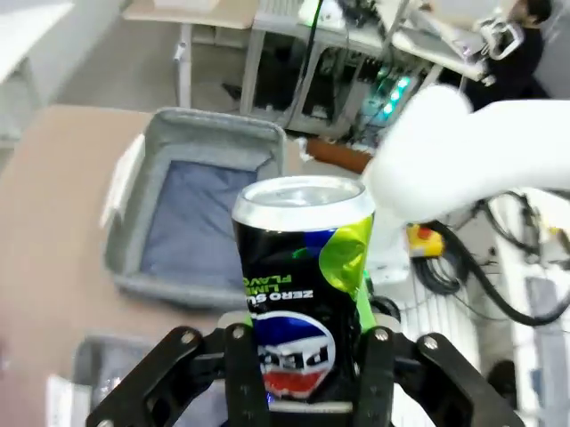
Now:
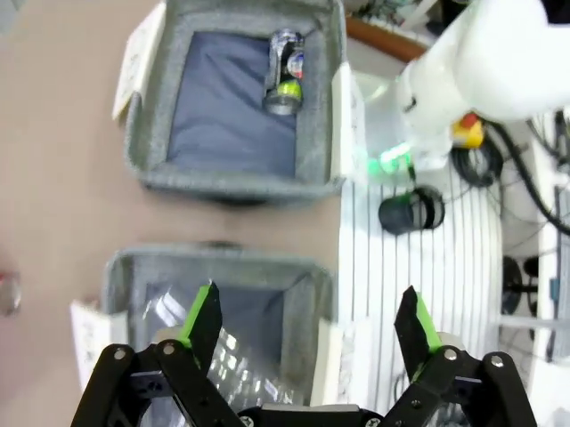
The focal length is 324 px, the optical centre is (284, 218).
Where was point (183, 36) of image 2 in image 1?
[161, 163]
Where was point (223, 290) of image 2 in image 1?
hidden
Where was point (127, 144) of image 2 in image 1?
[104, 249]
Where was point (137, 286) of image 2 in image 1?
[105, 369]
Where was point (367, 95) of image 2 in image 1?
hidden
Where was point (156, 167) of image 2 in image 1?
[130, 275]
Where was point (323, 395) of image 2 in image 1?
out of view
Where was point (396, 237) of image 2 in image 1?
hidden
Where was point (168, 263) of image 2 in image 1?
[133, 354]
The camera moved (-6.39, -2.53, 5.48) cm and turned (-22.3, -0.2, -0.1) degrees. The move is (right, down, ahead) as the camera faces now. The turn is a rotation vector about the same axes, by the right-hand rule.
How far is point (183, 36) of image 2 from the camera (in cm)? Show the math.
Match in image 1: (161, 163)
Lens distortion: too large to triangulate
Depth ~ 38.7 cm
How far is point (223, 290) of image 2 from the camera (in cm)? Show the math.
Match in image 1: hidden, so can't triangulate
Depth ~ 37.2 cm
